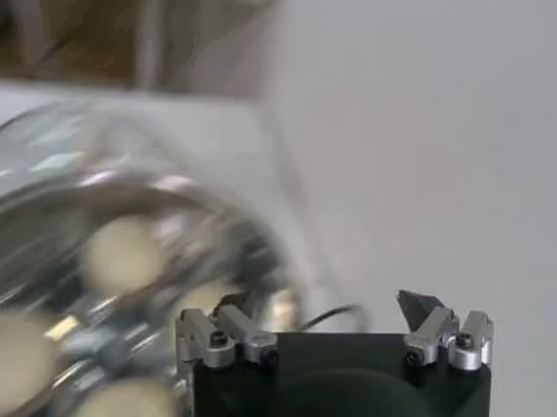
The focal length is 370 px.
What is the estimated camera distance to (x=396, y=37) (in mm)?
465

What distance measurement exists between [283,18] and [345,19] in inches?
9.53

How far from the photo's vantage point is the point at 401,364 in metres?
0.144

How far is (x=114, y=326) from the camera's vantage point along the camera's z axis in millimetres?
361

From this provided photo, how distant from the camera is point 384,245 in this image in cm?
50.8

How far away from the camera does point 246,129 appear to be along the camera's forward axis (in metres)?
0.774

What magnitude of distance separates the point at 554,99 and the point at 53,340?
47.8cm

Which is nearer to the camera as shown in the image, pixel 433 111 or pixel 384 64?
pixel 433 111

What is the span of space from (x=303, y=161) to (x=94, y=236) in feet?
1.403

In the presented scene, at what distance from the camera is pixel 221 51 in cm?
107.9

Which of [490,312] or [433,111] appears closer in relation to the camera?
[490,312]

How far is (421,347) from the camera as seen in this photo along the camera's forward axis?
0.143m

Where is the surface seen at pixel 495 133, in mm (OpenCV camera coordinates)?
(213, -74, 345)

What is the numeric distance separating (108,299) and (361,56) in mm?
454

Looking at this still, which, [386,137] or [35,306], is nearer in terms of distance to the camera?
[35,306]

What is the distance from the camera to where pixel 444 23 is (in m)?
0.392

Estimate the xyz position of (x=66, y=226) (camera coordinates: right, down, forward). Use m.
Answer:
(-0.199, 0.017, 0.368)
